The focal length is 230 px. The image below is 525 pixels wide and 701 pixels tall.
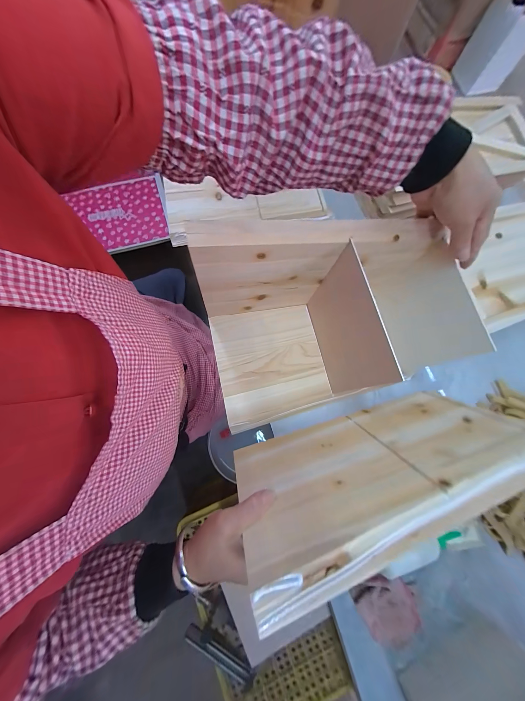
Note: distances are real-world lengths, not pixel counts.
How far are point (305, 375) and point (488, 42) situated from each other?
3.505 feet

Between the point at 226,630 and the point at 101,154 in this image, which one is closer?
the point at 101,154

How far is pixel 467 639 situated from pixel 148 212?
1.30 m

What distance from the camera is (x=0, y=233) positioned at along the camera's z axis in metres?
0.14

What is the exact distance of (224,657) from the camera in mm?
640

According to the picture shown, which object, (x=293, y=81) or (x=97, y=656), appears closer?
(x=293, y=81)

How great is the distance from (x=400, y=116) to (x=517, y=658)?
0.67m

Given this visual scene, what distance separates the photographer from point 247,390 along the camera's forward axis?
1.389 ft

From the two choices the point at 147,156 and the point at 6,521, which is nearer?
the point at 6,521

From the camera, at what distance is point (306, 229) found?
0.28m

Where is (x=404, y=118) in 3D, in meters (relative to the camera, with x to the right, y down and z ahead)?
(0.123, -0.202, 0.200)

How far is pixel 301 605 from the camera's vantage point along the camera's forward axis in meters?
0.18

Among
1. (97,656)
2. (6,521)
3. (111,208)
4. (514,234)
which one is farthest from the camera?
(111,208)

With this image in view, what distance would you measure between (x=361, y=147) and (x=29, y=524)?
393 mm

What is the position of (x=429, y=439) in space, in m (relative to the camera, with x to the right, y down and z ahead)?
(0.214, 0.114, 0.293)

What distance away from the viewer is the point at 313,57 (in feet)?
0.53

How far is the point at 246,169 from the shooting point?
0.21 m

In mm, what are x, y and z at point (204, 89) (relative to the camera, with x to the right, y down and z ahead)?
(-39, -176, 155)

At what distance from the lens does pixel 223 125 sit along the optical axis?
0.17 metres

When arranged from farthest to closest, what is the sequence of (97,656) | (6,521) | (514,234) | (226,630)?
1. (226,630)
2. (514,234)
3. (97,656)
4. (6,521)

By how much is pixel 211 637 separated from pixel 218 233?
102.1 centimetres

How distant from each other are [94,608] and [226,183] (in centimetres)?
43.7

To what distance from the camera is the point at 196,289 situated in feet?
4.24
